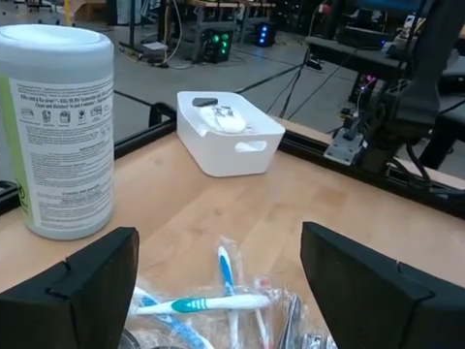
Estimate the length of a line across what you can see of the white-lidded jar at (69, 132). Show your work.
Actual size ≈ 10.0 cm
Opposite edges: (6, 132), (112, 132)
Apparent size = 112 − 6 = 106 px
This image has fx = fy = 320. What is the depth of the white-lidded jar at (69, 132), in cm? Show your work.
Depth = focal length × actual size ÷ apparent size = 320 × 10.0 ÷ 106 = 30.2 cm
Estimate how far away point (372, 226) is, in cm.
46.2
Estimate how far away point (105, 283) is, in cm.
7.5
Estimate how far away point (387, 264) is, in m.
0.074
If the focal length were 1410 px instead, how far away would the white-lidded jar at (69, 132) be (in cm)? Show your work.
Depth = focal length × actual size ÷ apparent size = 1410 × 10.0 ÷ 106 = 133.0 cm
